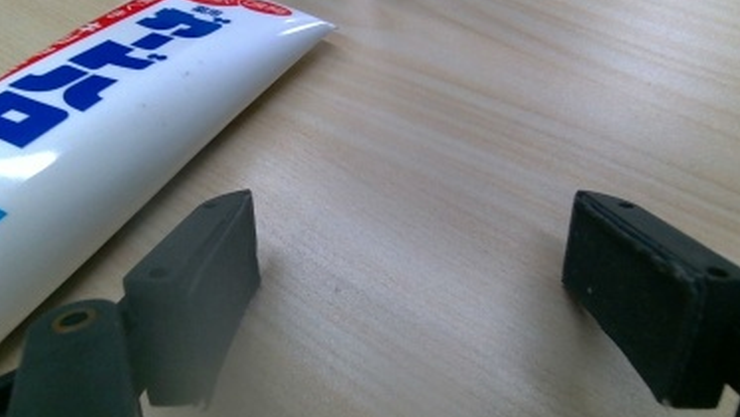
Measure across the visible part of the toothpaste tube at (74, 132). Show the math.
True span: about 4.0 cm
Endpoints: (16, 70), (141, 203)
Apparent span = sqrt((141 - 16)^2 + (203 - 70)^2) = 183 px
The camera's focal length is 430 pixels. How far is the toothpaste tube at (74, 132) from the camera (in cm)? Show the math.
Distance from the camera = focal length * true span / apparent span = 430 * 4.0 / 183 = 9.4 cm
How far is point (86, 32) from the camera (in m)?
0.110
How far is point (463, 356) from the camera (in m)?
0.096
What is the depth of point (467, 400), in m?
0.092
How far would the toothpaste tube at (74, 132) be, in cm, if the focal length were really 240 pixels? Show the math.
Distance from the camera = focal length * true span / apparent span = 240 * 4.0 / 183 = 5.2 cm
